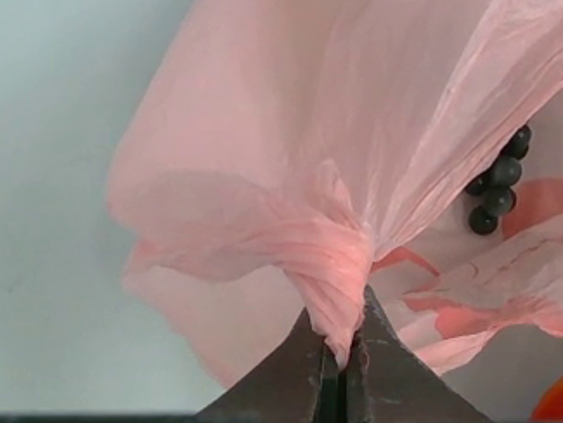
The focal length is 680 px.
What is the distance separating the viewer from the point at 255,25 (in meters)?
0.392

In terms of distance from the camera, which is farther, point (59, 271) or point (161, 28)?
point (161, 28)

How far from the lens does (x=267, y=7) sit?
1.306ft

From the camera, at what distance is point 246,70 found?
38.4 cm

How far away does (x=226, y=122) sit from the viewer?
37.2 cm

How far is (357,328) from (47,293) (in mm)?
279

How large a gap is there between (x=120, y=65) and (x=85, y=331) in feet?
0.511

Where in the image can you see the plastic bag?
[361,125]

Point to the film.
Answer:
(345,318)

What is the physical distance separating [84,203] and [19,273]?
0.158 ft

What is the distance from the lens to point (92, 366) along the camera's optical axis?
351 millimetres

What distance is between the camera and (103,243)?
0.371 m

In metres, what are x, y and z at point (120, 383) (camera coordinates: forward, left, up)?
(0.350, 0.080, -0.087)

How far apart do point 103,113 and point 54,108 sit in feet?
0.086

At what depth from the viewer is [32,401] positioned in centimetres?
34.2

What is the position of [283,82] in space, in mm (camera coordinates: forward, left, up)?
(385, -2, 74)

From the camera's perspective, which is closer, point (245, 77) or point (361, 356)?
point (361, 356)

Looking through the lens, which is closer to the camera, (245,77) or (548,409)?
(548,409)

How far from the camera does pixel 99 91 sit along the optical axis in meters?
0.398
